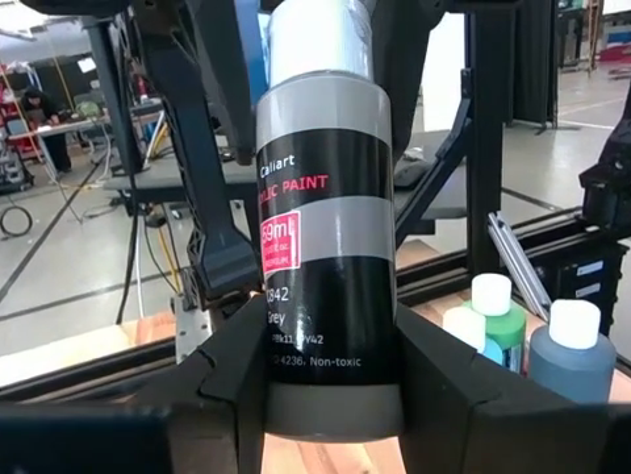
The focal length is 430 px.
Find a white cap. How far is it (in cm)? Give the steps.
Pixel: (575, 314)
Endpoints: (575, 300), (575, 348)
Span in the image = 348 - 300 = 48 px
Physical span ~ 3.1 cm
Distance = focal length * physical span / span in the image = 430 * 3.1 / 48 = 27.8 cm
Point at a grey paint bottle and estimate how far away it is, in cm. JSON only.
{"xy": [572, 350], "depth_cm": 27.7}
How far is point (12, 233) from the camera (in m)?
4.032
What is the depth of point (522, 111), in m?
3.923
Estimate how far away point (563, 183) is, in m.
2.879
